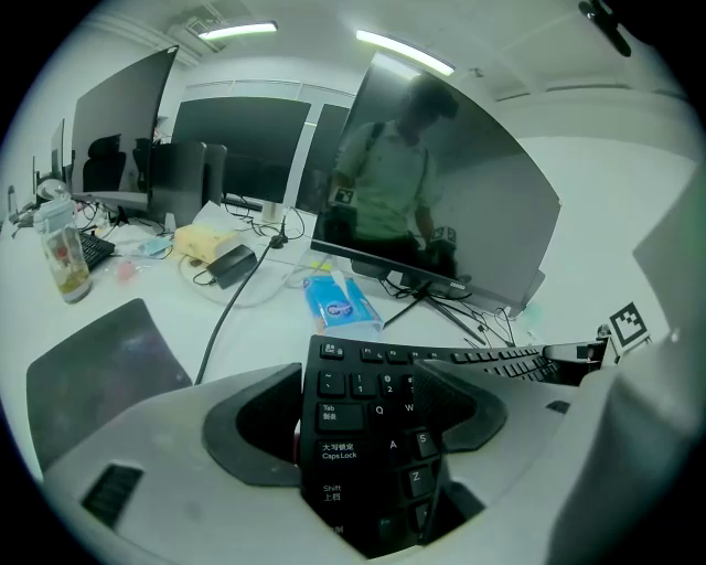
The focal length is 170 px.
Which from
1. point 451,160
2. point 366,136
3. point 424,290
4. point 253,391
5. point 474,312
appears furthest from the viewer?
point 474,312

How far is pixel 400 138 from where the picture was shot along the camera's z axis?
0.636 feet

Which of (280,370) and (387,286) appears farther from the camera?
(387,286)

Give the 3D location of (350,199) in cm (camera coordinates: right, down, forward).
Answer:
(-0.8, -11.9, 22.7)

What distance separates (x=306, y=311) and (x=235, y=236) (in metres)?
0.238

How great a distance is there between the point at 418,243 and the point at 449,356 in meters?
0.197

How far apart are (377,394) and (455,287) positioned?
30.1 cm

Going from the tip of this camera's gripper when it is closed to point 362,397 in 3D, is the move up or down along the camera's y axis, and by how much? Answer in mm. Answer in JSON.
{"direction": "down", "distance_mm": 19}

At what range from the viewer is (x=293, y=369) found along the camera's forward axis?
8.5 cm

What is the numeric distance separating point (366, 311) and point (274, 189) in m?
0.509

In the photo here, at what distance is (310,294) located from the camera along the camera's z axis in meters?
0.259

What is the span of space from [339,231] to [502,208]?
327mm

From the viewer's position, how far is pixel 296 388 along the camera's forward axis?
8.2cm

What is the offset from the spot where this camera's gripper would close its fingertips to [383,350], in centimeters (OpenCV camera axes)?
(1.2, -0.3, 0.4)

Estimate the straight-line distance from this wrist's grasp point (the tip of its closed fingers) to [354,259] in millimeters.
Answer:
180

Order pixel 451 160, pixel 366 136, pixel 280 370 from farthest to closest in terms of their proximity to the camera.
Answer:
pixel 451 160 > pixel 366 136 > pixel 280 370

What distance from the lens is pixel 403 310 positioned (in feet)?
1.146

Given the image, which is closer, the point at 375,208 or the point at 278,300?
the point at 375,208

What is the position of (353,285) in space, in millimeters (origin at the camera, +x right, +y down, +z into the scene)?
(-3, 8, 307)

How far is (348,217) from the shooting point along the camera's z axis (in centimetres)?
23.8

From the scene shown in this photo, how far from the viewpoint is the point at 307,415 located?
7.6 centimetres

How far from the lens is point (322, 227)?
0.788 feet

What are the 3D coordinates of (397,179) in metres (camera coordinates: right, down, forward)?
(0.063, -0.151, 0.220)

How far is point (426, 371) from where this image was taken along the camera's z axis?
0.081 m

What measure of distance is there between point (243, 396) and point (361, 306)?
0.208 meters

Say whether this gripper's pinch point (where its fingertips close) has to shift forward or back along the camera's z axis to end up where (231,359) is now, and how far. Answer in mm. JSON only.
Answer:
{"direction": "forward", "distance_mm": 56}
